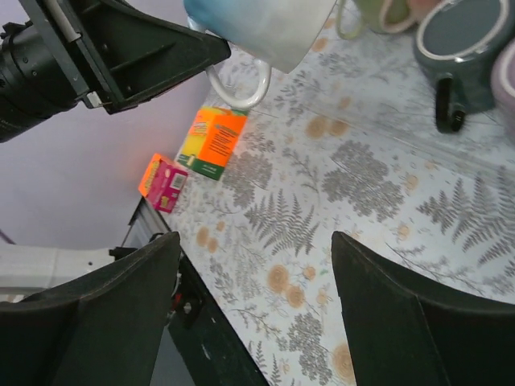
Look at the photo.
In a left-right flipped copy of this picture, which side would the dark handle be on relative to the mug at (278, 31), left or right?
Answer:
left
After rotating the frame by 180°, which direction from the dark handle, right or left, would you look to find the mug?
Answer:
right
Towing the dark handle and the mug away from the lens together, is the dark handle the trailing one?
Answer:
no
